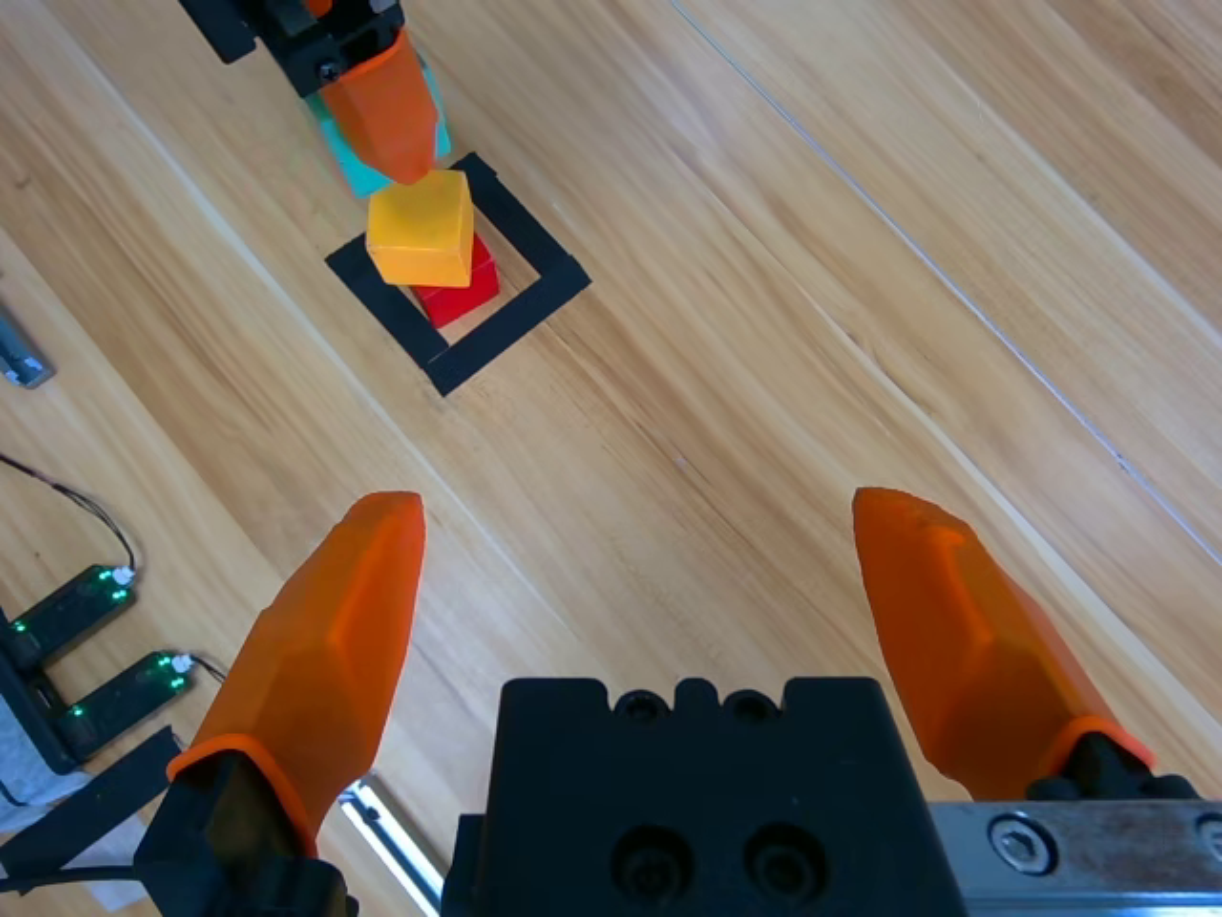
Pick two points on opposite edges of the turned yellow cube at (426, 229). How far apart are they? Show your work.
Real span ≈ 4.5 cm
Opposite edges: (367, 229), (472, 229)
Span in the image = 472 − 367 = 105 px
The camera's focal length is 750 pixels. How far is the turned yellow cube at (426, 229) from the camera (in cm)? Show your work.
Distance = focal length × real span / span in the image = 750 × 4.5 / 105 = 32.1 cm
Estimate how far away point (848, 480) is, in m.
0.40
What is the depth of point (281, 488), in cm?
37.7
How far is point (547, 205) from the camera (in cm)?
41.5
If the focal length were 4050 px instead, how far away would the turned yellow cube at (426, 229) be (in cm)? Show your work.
Distance = focal length × real span / span in the image = 4050 × 4.5 / 105 = 173.6 cm
